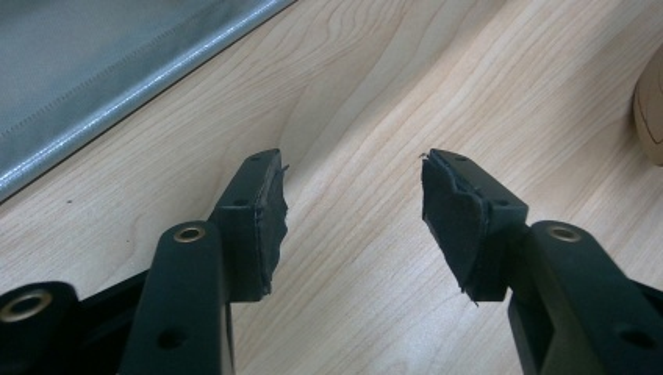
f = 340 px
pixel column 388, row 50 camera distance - 20 cm
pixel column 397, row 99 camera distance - 19 cm
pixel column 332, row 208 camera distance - 17 cm
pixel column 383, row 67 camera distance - 19 cm
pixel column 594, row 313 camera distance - 5 cm
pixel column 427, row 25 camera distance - 21 cm
